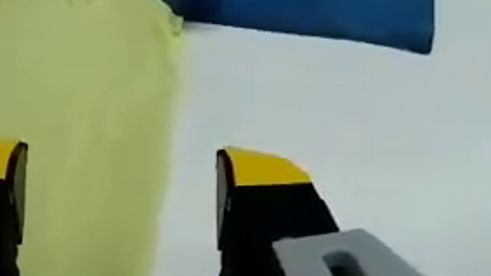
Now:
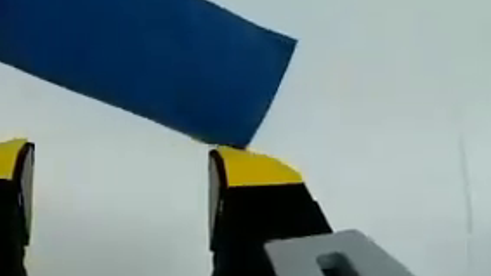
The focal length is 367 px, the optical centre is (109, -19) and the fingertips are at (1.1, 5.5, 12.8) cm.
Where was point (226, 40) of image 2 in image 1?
out of view
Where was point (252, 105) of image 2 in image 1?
[423, 24]
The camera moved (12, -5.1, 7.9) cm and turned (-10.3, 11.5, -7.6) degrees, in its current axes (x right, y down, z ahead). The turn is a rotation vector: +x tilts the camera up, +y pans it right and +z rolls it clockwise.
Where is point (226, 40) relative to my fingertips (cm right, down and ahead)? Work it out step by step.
In image 1: out of view, so can't triangulate
Estimated depth: about 22.2 cm
Right of the camera: about 7.4 cm
Down from the camera: about 3.7 cm
From the fingertips = (right, down, depth) - fingertips = (7.4, 3.7, 22.2) - (1.1, 5.5, 12.8) = (6.3, -1.8, 9.4) cm
If I closed now, would that point be between the fingertips? no
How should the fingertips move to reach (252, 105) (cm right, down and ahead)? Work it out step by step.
In image 1: (423, 24)
Lens distortion: too large to triangulate
Estimated depth: about 19.1 cm
Right of the camera: about 8.2 cm
Down from the camera: about 7.1 cm
From the fingertips = (right, down, depth) - fingertips = (8.2, 7.1, 19.1) - (1.1, 5.5, 12.8) = (7.1, 1.6, 6.3) cm
If I closed now, would that point be between the fingertips? no
